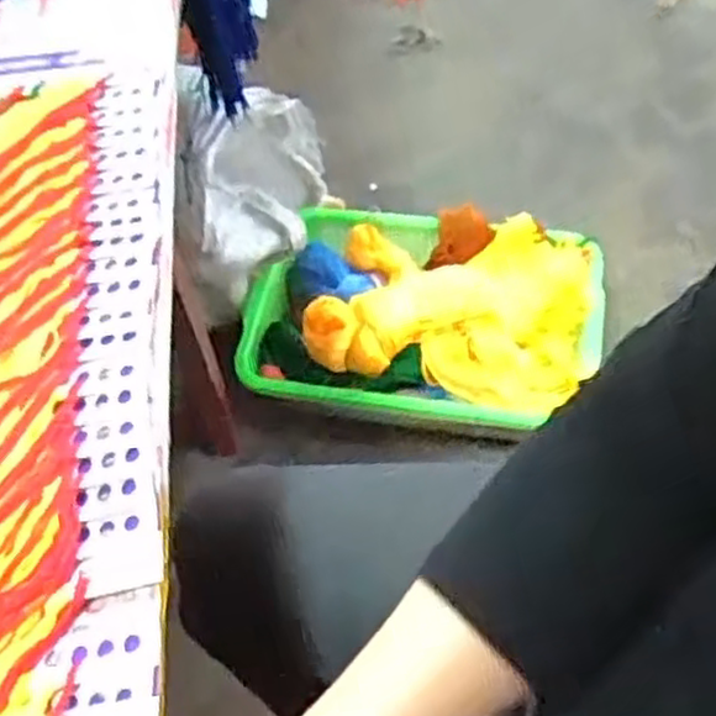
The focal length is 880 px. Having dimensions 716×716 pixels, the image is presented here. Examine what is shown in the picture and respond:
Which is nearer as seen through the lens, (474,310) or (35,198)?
(35,198)

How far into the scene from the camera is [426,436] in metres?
1.19

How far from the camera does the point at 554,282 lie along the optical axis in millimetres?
1218

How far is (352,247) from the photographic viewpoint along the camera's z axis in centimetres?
128.2

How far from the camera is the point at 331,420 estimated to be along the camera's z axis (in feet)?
3.92

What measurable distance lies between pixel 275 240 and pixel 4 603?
2.623 ft

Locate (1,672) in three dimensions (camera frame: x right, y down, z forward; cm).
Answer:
(-17.3, 15.2, 41.1)

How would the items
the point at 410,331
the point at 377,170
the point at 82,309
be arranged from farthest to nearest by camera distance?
the point at 377,170 > the point at 410,331 > the point at 82,309

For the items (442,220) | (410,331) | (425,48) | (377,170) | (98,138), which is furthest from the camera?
(425,48)

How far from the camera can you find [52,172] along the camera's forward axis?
0.60 meters

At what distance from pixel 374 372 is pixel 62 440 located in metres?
0.68

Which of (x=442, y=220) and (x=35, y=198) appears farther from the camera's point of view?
(x=442, y=220)

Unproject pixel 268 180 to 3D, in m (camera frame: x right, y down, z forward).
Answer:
(-0.134, -0.261, 1.336)

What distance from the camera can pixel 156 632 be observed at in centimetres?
42.1

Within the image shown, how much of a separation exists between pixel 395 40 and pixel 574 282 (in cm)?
72.8

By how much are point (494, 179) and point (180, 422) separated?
2.332ft

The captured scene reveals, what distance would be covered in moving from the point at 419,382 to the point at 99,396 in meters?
0.69

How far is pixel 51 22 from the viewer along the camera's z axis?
0.73m

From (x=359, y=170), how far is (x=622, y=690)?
4.036 ft

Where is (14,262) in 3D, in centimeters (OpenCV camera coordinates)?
(-21.5, -5.9, 55.3)

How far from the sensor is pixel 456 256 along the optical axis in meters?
1.26

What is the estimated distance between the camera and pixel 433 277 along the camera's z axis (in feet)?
3.94

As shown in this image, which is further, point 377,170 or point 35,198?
point 377,170
